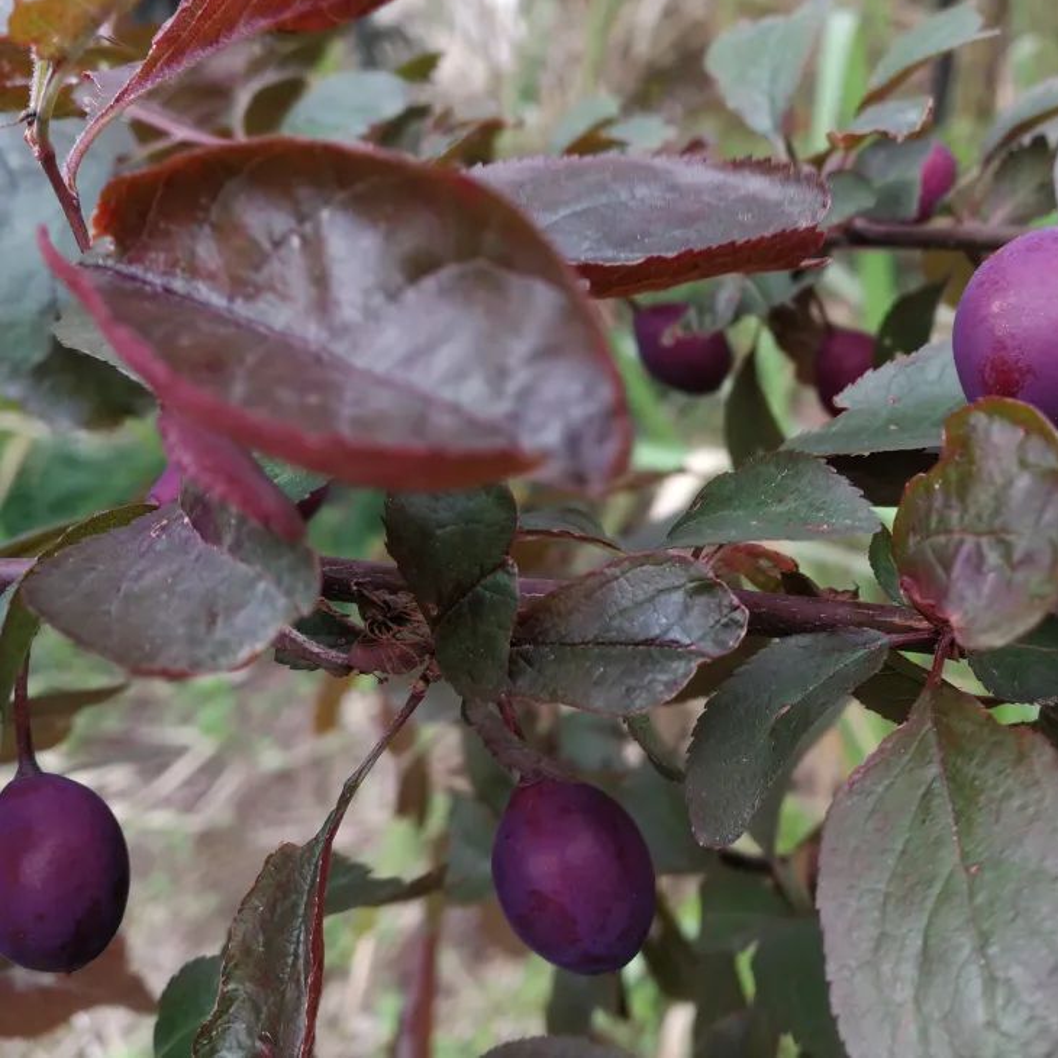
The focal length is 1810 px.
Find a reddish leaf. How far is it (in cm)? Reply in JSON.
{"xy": [352, 316], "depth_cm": 15.6}
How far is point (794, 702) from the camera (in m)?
0.198
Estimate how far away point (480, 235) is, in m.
0.153
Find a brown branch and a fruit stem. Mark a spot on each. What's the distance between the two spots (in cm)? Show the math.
Brown branch: pixel (1005, 232), depth ≈ 28.3 cm
Fruit stem: pixel (23, 723), depth ≈ 23.5 cm
Gap across the image ≈ 15.1 cm
Depth gap = 28.3 - 23.5 = 4.8 cm
Total distance = sqrt(gap across the image^2 + depth gap^2) = sqrt(15.1^2 + 4.8^2) = 15.8 cm
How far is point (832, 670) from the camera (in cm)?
20.0
